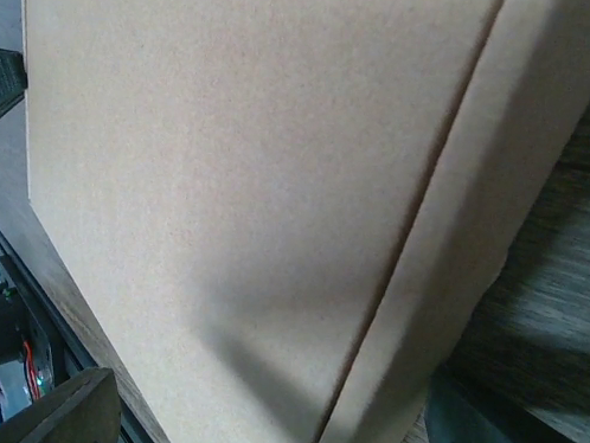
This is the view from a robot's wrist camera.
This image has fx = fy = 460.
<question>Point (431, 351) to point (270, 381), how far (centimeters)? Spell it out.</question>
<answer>Three centimetres</answer>
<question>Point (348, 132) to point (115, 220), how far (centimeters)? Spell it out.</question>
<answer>Ten centimetres</answer>
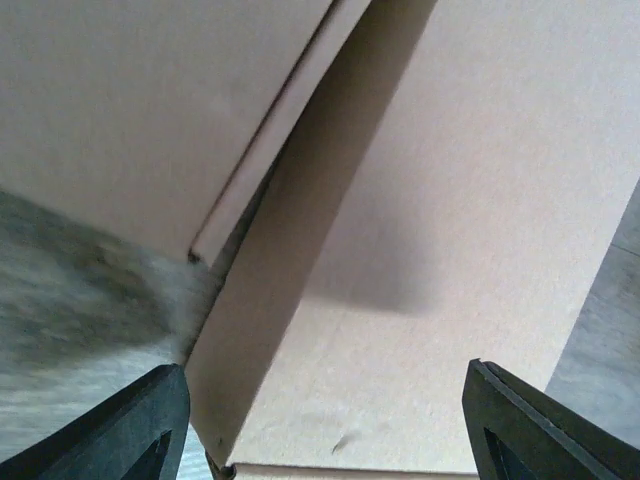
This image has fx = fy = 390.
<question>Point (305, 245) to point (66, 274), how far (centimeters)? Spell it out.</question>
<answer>Six centimetres</answer>
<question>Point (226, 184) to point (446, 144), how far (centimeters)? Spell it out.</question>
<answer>Six centimetres</answer>
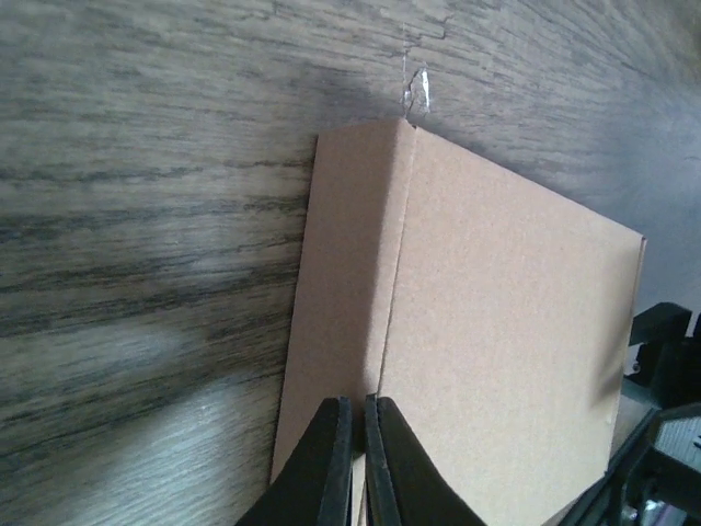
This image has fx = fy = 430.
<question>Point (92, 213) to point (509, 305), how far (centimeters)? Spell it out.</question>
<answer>Twelve centimetres</answer>
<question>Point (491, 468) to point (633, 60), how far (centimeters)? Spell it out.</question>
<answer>Twenty-seven centimetres</answer>
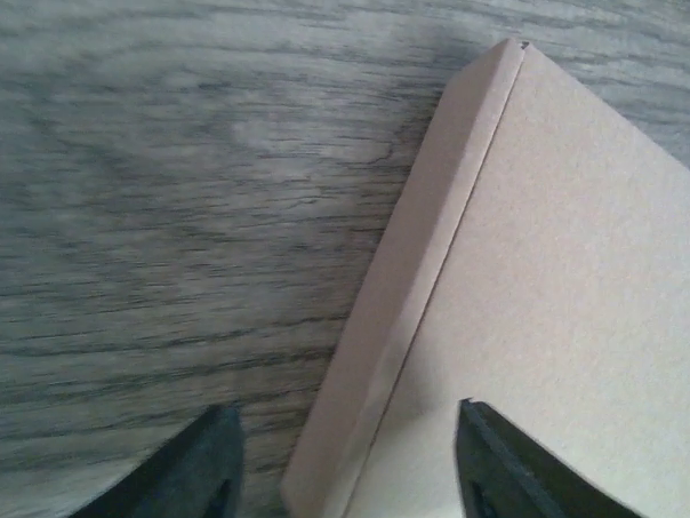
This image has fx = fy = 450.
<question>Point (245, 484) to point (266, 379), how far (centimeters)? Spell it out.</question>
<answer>Three centimetres</answer>
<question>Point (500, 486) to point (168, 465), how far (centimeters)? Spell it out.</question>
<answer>Five centimetres</answer>
